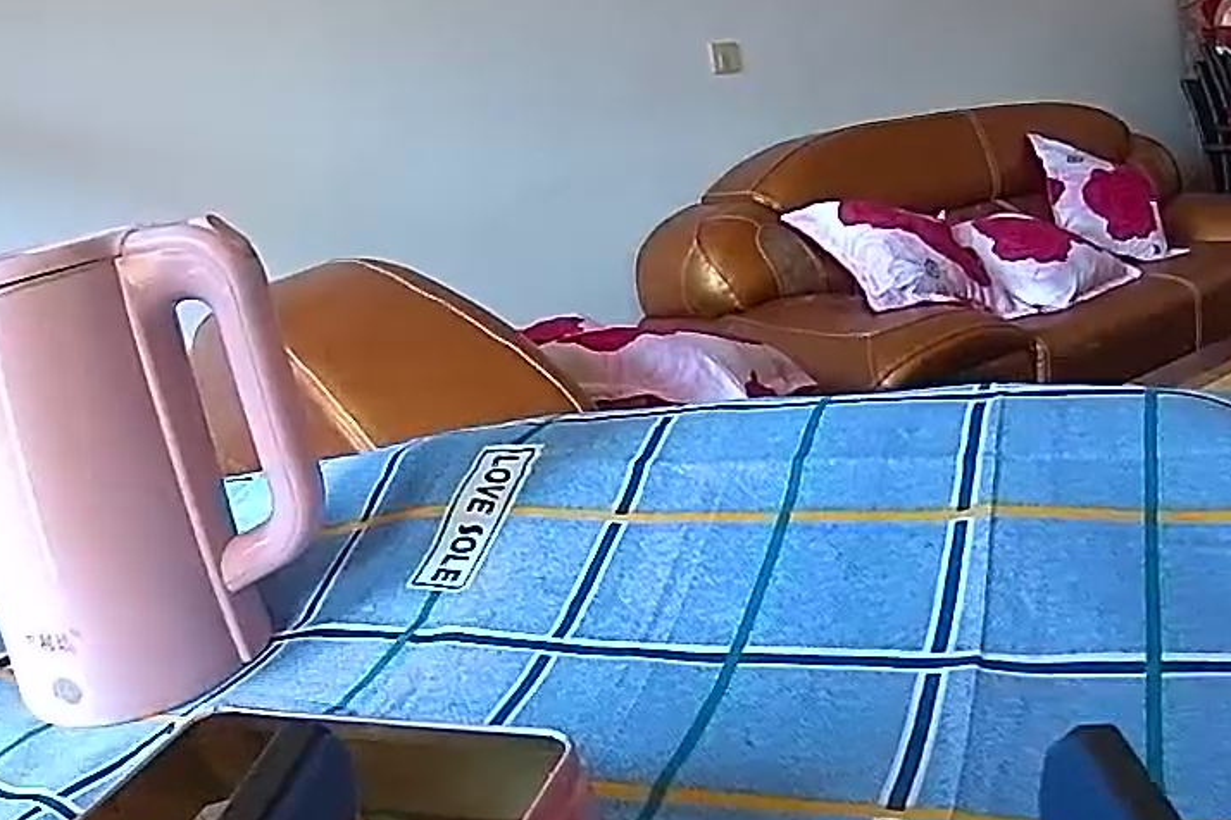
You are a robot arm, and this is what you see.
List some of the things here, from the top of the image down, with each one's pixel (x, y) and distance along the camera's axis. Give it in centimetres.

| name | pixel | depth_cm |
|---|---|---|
| pink floral pillow | [1114, 207] | 289.4 |
| pink floral pillow | [899, 259] | 234.3 |
| pink floral pillow | [1033, 266] | 248.6 |
| brown leather sofa | [383, 354] | 126.5 |
| pink floral pillow | [649, 362] | 158.1 |

